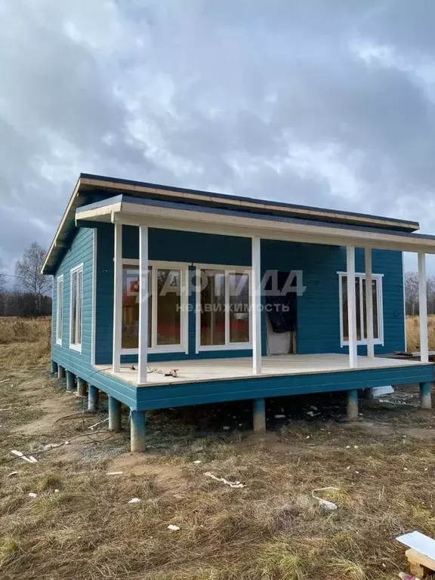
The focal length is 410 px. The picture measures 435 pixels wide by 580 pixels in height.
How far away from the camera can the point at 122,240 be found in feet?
22.6

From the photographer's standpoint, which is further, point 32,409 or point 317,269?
point 317,269

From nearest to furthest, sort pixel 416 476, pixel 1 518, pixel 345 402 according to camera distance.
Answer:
1. pixel 1 518
2. pixel 416 476
3. pixel 345 402

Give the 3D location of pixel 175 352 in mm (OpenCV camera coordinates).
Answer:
(-738, 1097, 7254)

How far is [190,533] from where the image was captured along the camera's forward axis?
9.20ft

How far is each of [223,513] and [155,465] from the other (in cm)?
141

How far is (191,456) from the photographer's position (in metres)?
4.55

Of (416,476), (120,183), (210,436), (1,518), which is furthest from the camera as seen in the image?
(120,183)

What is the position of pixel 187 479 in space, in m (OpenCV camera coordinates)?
(-0.28, 1.78, 3.88)

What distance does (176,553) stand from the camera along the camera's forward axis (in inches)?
101

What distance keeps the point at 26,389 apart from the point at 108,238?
4.98m

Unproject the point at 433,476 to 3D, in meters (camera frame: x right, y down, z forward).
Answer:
(2.05, 1.77, 3.91)

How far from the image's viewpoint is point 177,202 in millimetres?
7137

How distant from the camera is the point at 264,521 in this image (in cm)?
296

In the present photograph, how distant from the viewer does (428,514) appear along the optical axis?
3.07 meters

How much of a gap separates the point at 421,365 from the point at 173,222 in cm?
484

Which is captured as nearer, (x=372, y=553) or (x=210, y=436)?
(x=372, y=553)

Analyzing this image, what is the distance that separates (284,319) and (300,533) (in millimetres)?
5897

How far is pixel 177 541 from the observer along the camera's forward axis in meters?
2.72

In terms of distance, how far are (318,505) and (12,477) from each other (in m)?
2.88

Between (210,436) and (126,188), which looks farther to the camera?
(126,188)

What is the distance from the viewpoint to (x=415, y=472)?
3994mm

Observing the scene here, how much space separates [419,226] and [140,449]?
838 cm
